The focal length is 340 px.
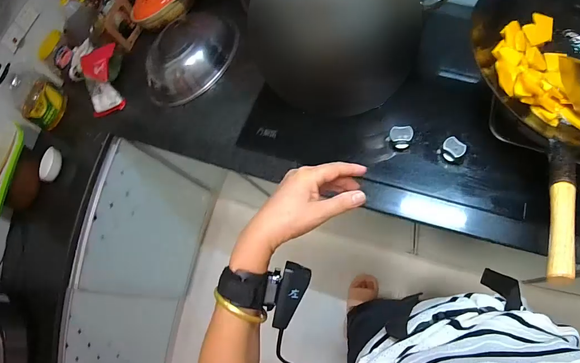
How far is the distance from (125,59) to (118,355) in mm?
1052

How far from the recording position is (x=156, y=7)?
907 millimetres

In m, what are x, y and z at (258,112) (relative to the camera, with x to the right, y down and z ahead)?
(-0.070, -0.143, 0.713)

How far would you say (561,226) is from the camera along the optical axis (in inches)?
11.58

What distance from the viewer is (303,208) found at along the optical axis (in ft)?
1.068

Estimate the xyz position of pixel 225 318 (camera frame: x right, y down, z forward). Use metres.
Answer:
(-0.068, 0.129, 0.311)

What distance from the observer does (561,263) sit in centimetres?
27.1

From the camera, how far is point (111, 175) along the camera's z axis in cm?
98.7

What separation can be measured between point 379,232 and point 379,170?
55.3 centimetres

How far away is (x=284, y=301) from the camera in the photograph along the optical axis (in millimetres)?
344

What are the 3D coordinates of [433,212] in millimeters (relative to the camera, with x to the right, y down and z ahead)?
(543, 119, 1226)

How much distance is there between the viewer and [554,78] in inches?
18.26

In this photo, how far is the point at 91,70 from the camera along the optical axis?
2.996ft

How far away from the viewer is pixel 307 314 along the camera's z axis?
47.84 inches
